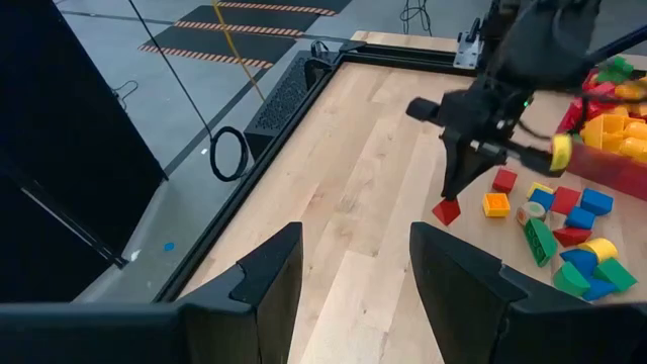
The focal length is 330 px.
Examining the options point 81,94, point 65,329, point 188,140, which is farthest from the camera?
point 188,140

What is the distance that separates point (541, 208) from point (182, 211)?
1609mm

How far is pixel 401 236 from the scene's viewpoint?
51.0 cm

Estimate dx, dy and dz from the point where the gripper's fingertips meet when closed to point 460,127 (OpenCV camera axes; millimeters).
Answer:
(142, -84, 261)

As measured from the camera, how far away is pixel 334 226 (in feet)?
1.750

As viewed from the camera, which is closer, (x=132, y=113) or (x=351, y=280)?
(x=351, y=280)

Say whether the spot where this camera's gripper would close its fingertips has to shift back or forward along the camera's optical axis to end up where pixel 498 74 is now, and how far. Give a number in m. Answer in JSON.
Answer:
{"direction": "forward", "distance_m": 0.225}

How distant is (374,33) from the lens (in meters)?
0.954

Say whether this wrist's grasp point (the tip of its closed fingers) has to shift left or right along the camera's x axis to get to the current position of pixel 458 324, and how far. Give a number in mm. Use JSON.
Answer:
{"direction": "right", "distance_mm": 20}

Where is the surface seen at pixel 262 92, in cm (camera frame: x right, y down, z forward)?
(-45.9, -66.6, 234.8)

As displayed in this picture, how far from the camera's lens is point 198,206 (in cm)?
169.6

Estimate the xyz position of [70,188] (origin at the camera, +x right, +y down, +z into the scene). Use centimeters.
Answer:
(-98.4, 1.2, 124.6)

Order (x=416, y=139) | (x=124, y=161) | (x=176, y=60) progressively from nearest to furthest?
(x=416, y=139) < (x=124, y=161) < (x=176, y=60)

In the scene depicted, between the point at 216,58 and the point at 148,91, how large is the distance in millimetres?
614

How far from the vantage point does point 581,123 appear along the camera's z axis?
0.549 meters

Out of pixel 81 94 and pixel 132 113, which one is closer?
pixel 81 94

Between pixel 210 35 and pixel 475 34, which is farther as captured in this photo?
pixel 210 35

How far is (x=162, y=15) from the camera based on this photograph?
347.2 cm

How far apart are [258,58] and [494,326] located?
2879mm

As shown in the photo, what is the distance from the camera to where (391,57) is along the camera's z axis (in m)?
0.841

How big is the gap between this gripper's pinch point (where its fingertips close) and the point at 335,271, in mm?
388

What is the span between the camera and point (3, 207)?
1.054 metres

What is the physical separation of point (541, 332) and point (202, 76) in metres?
2.865

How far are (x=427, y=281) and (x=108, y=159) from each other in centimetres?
167.4

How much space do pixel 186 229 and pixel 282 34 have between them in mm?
2040

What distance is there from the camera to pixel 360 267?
0.483 meters

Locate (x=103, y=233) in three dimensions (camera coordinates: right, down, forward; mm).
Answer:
(-969, 208, 1413)
